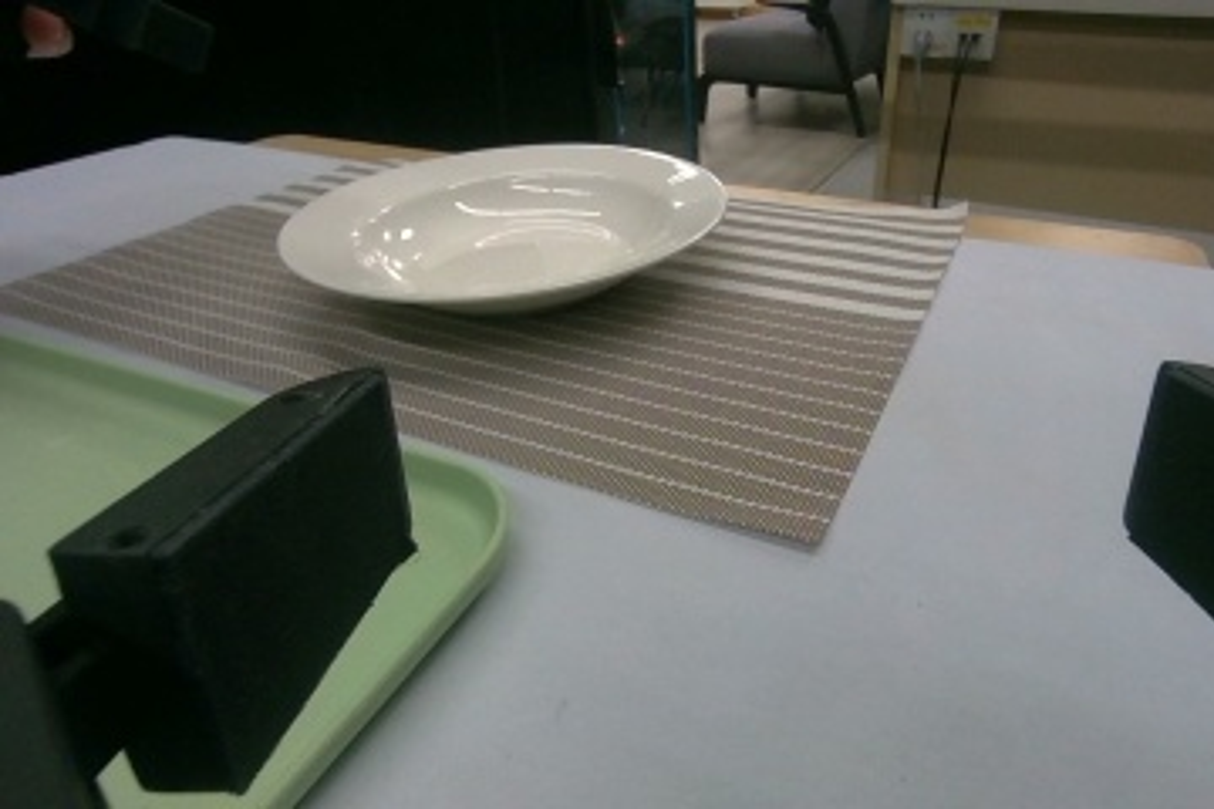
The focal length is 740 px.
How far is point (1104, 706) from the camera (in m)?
0.169
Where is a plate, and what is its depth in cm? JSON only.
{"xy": [507, 217], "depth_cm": 41.6}
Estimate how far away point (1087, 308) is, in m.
0.336
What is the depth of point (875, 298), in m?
0.349
